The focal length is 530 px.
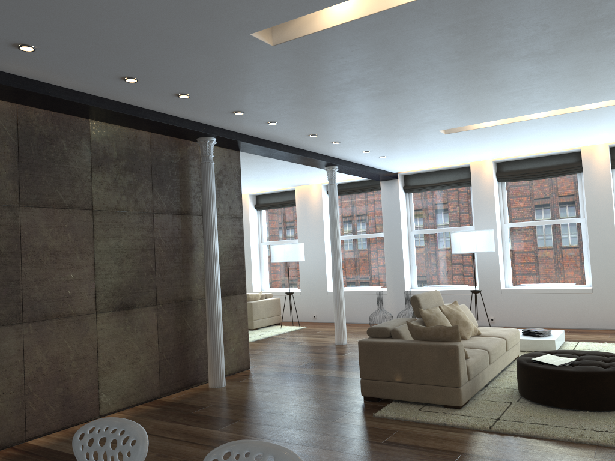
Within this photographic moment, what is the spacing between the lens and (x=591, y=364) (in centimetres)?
470

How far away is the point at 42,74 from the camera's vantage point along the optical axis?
423cm

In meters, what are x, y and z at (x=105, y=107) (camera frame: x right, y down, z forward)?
(-1.86, -1.13, 4.91)

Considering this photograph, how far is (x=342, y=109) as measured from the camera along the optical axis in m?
5.72

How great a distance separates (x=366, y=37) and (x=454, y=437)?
3.07 metres

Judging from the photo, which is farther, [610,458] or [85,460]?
[610,458]

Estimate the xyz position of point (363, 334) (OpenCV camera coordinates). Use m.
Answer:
(1.01, 1.87, 9.59)

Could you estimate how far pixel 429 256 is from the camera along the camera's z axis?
1062cm

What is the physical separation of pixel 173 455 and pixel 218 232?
3.18m

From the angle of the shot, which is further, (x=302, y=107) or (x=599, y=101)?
(x=599, y=101)

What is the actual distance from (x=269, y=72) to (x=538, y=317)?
6988mm

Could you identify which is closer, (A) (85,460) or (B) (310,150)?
(A) (85,460)

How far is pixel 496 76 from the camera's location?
488 cm

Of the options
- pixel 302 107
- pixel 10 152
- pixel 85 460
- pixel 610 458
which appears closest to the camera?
pixel 85 460

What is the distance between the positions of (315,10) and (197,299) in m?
3.91

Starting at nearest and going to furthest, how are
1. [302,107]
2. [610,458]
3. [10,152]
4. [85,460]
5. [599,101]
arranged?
[85,460] → [610,458] → [10,152] → [302,107] → [599,101]

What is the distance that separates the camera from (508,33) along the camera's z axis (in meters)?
3.92

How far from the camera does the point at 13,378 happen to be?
175 inches

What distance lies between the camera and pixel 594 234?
8763 mm

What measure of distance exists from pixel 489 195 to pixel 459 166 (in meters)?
0.84

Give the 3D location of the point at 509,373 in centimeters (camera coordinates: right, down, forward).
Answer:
(226, 160, 596)

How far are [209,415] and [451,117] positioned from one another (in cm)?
426

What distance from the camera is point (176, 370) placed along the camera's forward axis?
19.5ft
